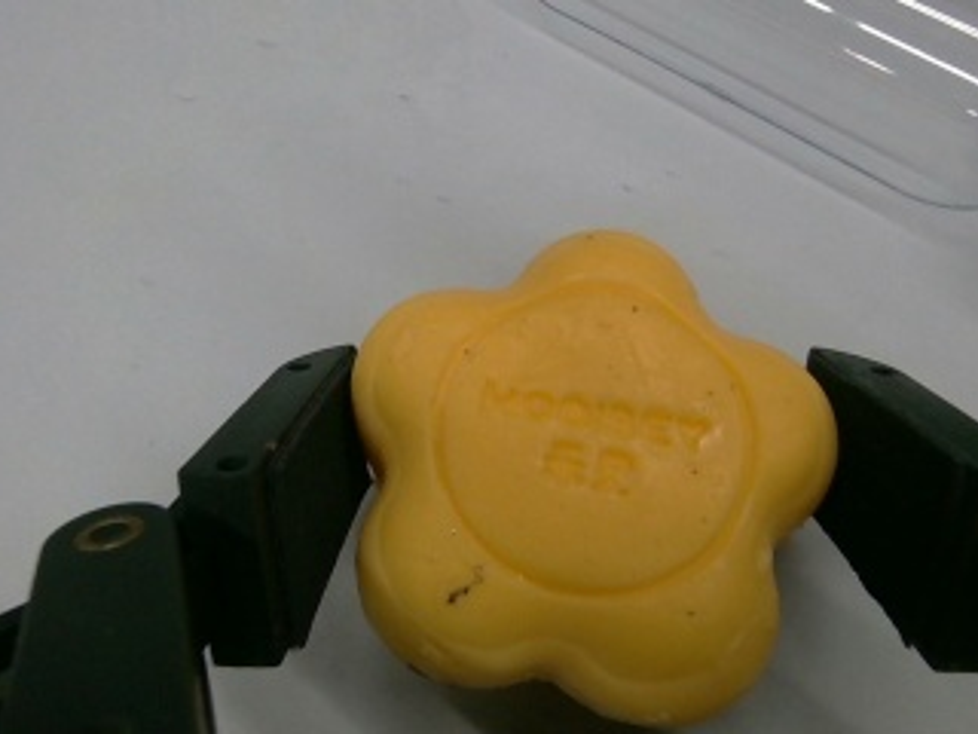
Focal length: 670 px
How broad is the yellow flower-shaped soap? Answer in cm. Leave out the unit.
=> 5.0
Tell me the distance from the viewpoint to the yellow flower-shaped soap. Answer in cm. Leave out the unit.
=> 6.7
